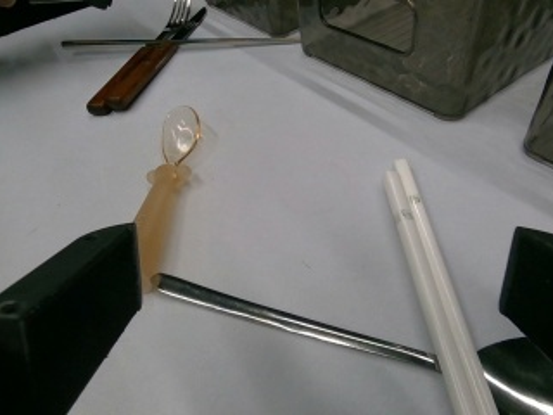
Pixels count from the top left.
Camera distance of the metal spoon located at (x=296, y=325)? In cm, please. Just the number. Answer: 15.2
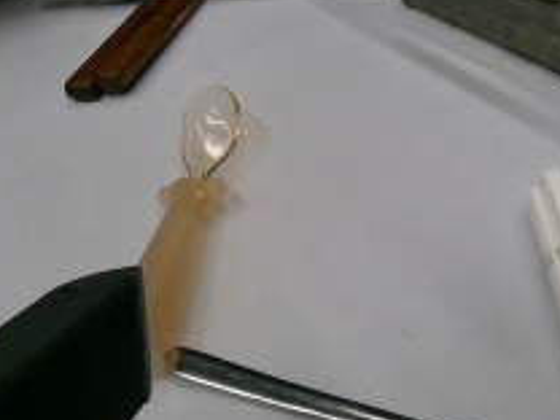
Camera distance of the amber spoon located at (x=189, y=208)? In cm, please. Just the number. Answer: 21.8
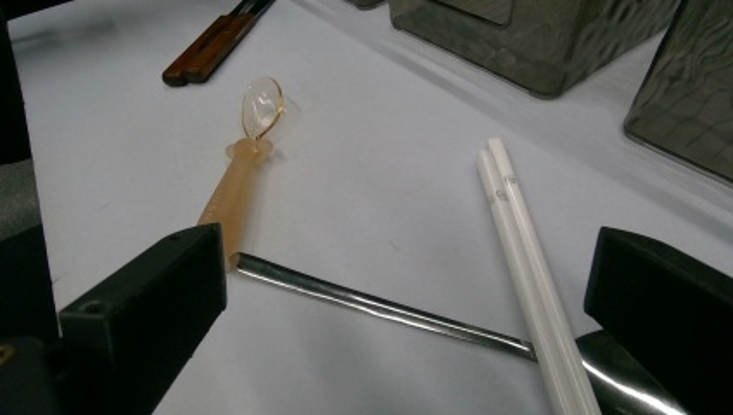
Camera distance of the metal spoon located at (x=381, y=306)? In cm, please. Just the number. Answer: 14.5
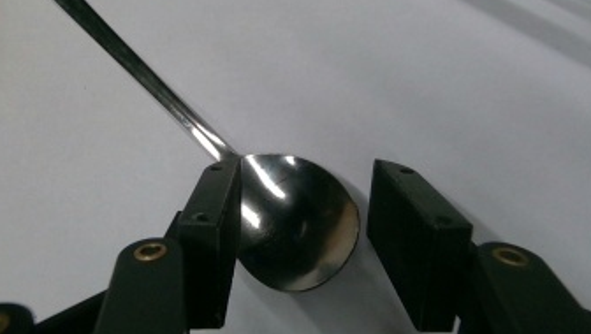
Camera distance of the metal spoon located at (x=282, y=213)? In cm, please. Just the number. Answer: 9.7
